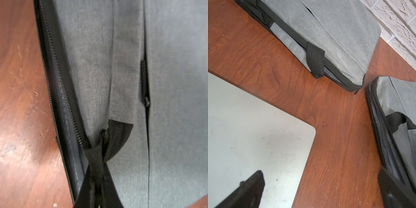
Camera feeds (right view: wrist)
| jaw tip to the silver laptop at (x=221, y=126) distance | 15cm |
